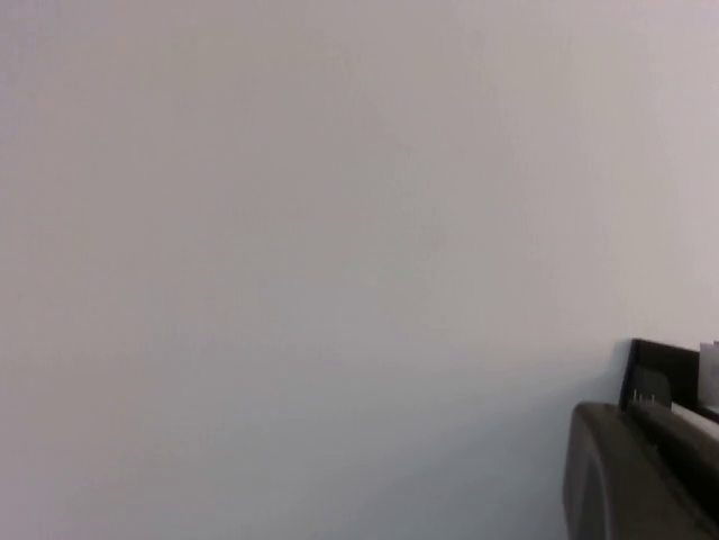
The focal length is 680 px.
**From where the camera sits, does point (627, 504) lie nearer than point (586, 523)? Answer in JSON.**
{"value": true}

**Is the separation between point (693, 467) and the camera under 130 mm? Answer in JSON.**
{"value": true}

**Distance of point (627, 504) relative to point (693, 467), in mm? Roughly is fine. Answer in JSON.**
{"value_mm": 16}

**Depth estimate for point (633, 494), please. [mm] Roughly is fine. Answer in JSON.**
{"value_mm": 84}

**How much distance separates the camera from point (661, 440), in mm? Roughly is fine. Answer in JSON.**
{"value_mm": 98}

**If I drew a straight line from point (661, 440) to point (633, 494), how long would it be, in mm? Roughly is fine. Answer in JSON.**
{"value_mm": 18}

